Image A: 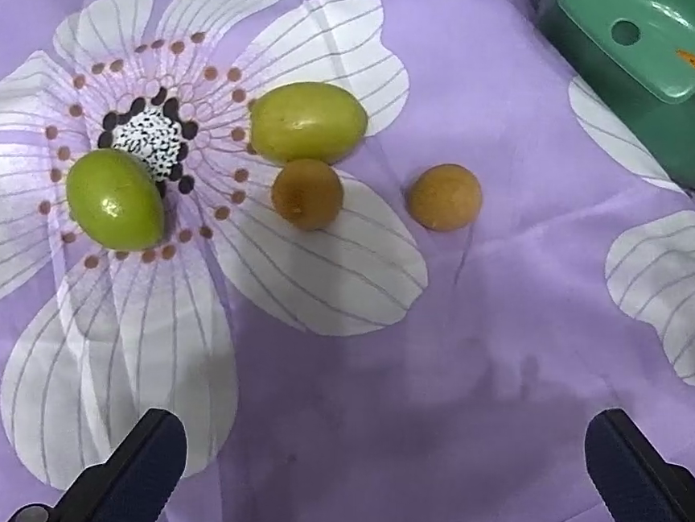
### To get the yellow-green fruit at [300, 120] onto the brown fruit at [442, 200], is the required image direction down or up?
Down.

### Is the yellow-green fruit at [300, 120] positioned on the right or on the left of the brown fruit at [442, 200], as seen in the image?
Left.

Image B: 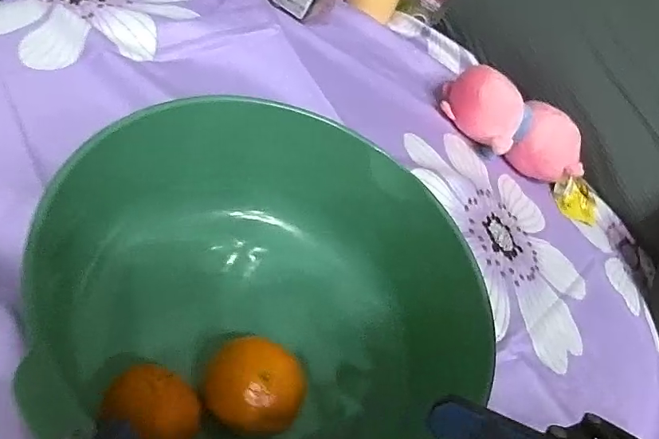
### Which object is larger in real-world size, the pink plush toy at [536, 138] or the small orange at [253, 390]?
The pink plush toy.

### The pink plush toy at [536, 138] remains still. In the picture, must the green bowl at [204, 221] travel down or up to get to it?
Up.

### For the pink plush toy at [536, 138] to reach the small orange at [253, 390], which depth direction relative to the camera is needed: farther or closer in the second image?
Closer.

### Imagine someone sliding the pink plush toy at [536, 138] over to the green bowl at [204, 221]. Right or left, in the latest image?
Left.

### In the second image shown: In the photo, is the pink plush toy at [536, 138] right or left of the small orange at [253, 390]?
Right.

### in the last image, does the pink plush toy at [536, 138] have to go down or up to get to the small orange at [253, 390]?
Down.

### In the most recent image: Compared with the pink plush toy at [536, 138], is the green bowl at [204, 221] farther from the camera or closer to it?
Closer.

